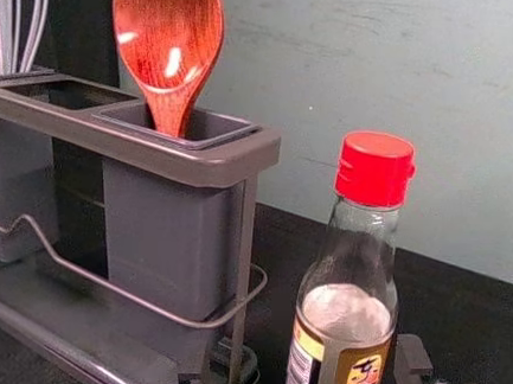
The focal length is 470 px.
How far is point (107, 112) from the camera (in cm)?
22.0
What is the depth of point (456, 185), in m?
0.719
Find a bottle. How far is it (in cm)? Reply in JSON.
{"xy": [346, 312], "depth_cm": 20.0}
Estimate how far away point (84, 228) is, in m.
0.422
